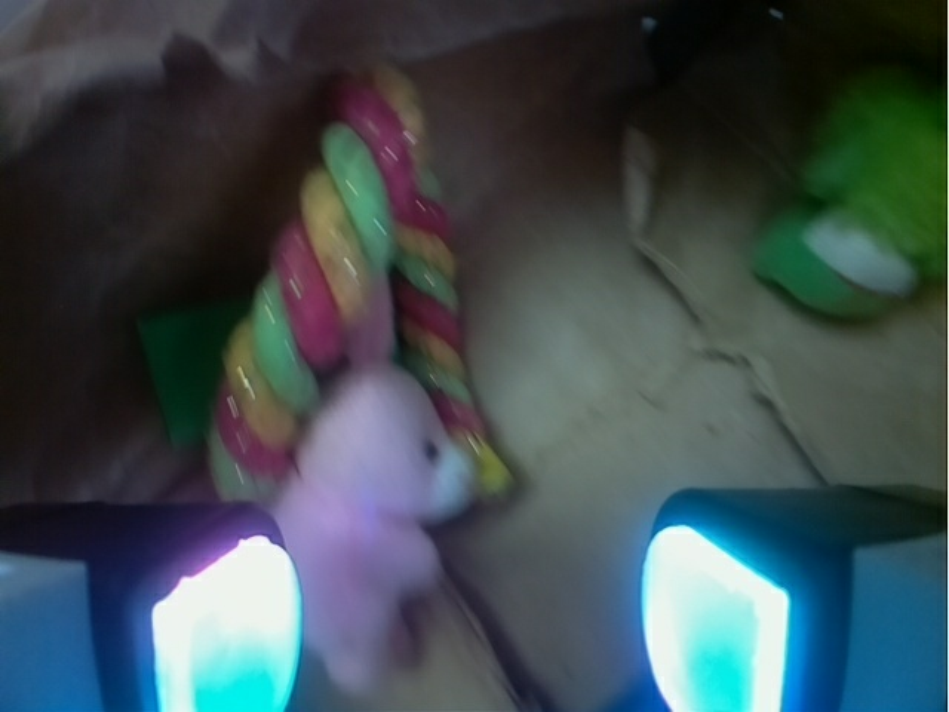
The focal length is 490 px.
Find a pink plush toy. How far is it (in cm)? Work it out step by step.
Location: (383, 470)
Edges: (282, 489), (438, 559)
Size in pixels = √((438 - 282)² + (559 - 489)²) = 171 px
Physical size ≈ 3.7 cm
Depth = focal length · physical size / size in pixels = 490 · 3.7 / 171 = 10.6 cm
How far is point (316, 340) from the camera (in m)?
0.09
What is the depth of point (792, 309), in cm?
13.3
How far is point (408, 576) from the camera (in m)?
0.10
